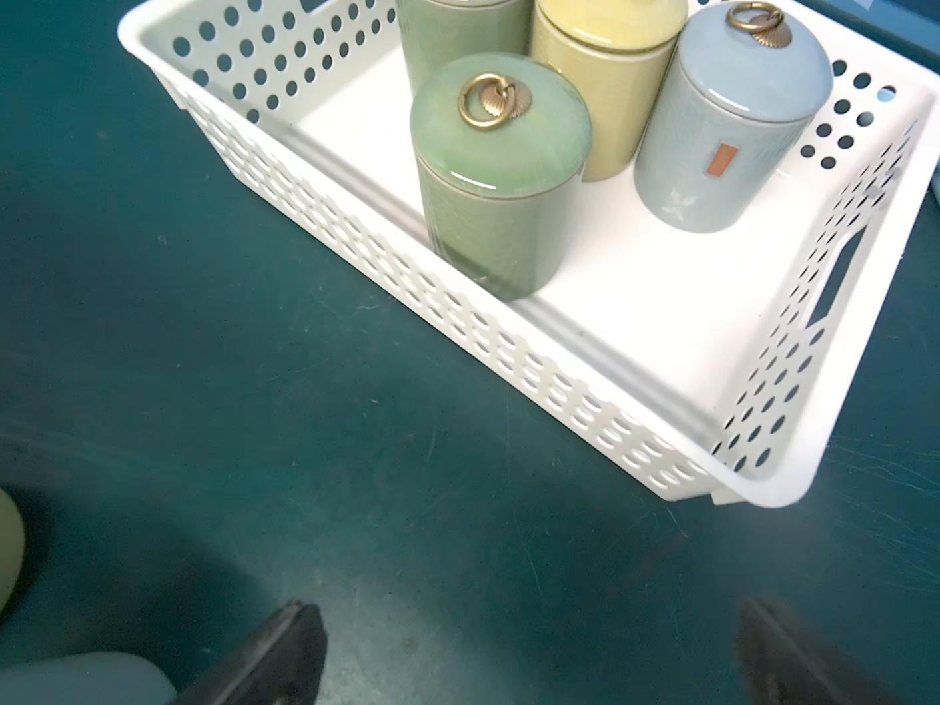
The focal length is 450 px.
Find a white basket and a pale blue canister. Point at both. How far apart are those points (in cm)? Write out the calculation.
White basket: pixel (675, 348), depth ≈ 27.0 cm
Pale blue canister: pixel (746, 90), depth ≈ 21.9 cm
Difference in the image plane ≈ 11.5 cm
Depth difference = 27.0 - 21.9 = 5.1 cm
Distance = √(difference in the image plane² + depth difference²) = √(11.5² + 5.1²) = 12.6 cm
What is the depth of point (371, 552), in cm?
21.3
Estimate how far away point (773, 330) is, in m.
0.259
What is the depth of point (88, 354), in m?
0.231
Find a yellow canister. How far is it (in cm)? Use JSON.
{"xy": [604, 42], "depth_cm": 22.3}
